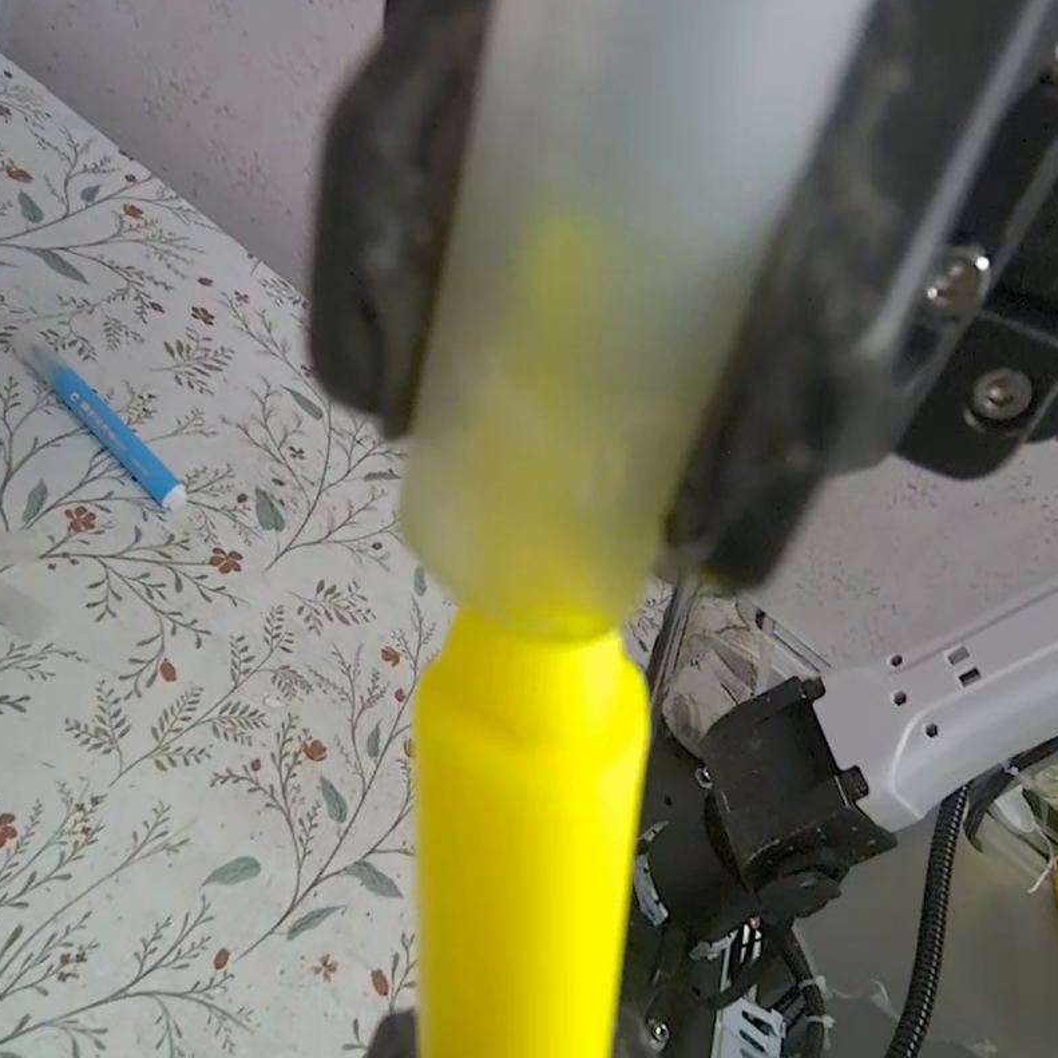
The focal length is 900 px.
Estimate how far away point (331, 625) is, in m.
0.497
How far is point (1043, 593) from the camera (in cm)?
38.8
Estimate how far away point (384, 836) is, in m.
0.432
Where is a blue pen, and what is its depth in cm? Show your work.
Pixel: (51, 368)
Edge pixels: (23, 341), (173, 497)
Apparent span = √((173 − 23)² + (497 − 341)²) = 216 px
Actual span ≈ 12.4 cm
Distance from the camera = focal length × actual span / apparent span = 900 × 12.4 / 216 = 51.7 cm
